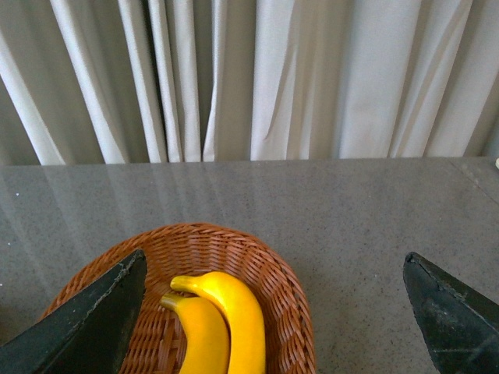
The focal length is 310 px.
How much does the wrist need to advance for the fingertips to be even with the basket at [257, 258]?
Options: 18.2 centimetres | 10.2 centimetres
18.2 centimetres

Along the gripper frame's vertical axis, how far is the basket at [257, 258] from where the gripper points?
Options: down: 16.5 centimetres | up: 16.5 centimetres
down: 16.5 centimetres

